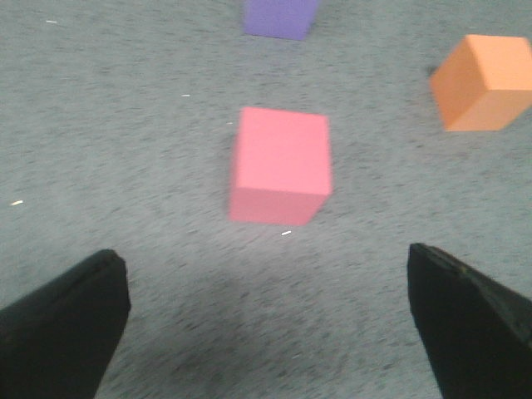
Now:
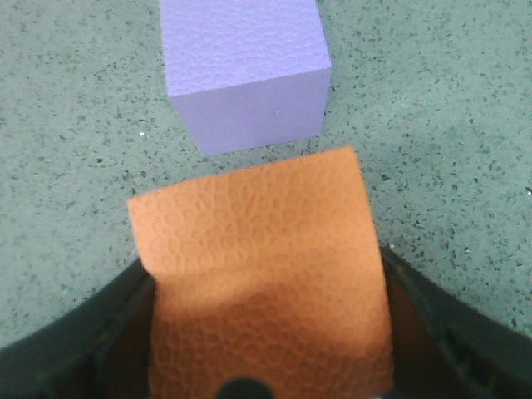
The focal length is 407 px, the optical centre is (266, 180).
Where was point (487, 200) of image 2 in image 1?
[363, 81]
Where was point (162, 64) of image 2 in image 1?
out of view
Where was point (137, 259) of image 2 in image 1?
on the gripper
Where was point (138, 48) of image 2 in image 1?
out of view
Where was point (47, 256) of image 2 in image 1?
[140, 49]
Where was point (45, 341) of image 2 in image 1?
on the gripper
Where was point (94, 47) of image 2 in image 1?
out of view
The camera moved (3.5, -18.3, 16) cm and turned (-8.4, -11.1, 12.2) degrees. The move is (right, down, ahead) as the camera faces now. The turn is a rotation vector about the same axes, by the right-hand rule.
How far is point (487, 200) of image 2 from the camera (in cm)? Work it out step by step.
Same point in image 1: (363, 81)
Lens distortion: small
Corrected for the turn = (363, 81) rotated by (8.4, 11.1, -12.2) degrees = (425, -24)
Shift in y = -24 - 200 = -224 px
Pixels from centre = -24 - 180 = -204 px
Depth = (focal length · move down - pixels from centre · move ahead) / shift = (407 · (-18.3) - (-204) · 16) / (-224) = (-7448.1 - (-3264)) / (-224) = -4184.1 / (-224) = 18.7 cm
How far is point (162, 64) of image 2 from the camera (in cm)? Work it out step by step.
Same point in image 1: out of view, so can't triangulate
Depth ≈ 22.4 cm
